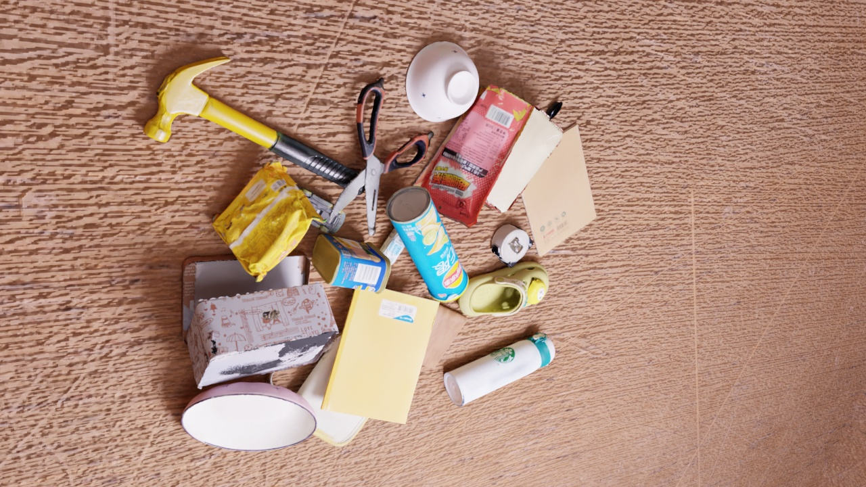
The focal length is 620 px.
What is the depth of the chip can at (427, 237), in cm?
96.0
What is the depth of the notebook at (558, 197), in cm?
112.9
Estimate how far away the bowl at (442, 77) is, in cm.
90.5
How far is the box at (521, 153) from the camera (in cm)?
99.4
